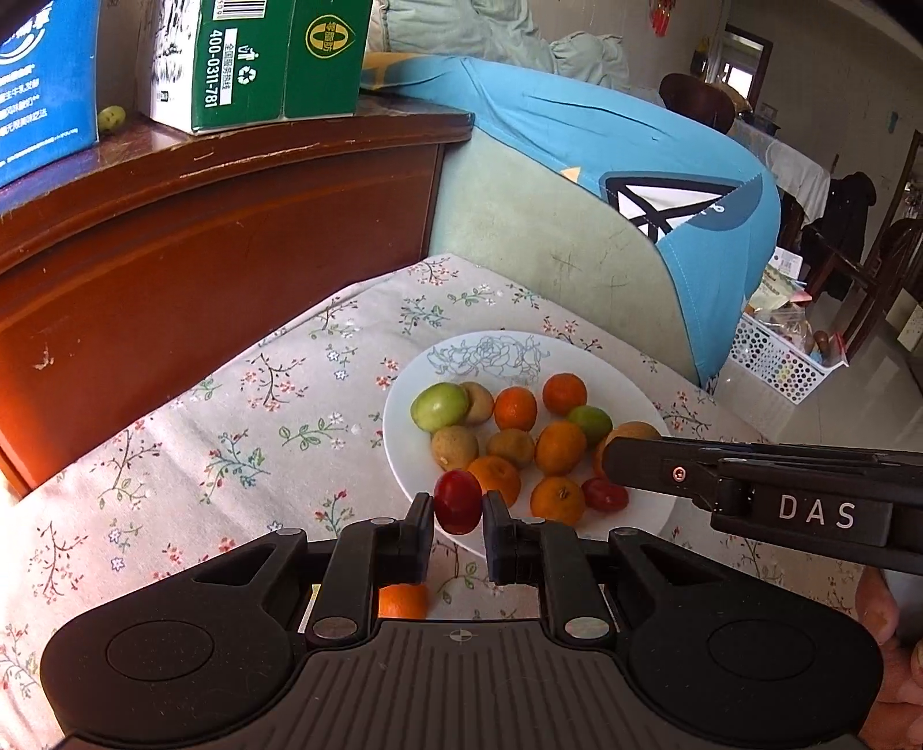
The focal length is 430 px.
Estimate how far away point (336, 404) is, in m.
0.286
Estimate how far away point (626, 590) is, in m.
0.080
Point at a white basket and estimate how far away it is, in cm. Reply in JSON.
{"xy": [779, 358], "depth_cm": 97.9}
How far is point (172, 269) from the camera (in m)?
0.220
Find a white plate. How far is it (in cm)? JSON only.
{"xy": [404, 439], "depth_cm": 25.8}
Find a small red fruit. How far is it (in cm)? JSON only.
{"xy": [457, 501], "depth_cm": 14.3}
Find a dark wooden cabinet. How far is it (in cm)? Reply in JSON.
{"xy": [202, 243], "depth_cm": 22.8}
